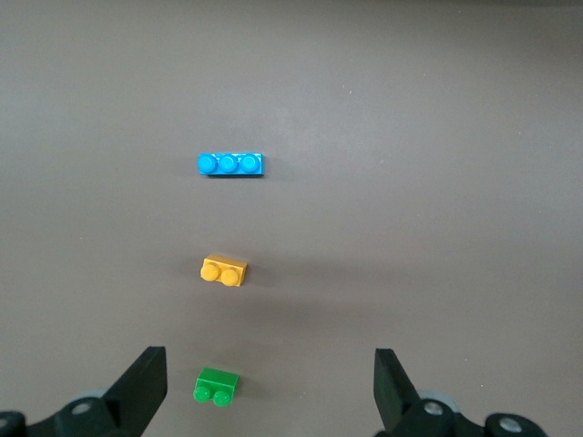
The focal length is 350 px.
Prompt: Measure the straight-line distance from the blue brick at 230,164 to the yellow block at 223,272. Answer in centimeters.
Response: about 16.2 cm

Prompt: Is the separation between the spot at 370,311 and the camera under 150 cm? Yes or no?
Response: yes

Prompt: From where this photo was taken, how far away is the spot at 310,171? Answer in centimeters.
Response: about 56.8 cm

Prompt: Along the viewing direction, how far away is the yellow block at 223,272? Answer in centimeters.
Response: about 53.2 cm

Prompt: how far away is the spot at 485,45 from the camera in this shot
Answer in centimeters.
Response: about 54.2 cm

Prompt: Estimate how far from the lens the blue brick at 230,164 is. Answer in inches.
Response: about 20.5 in

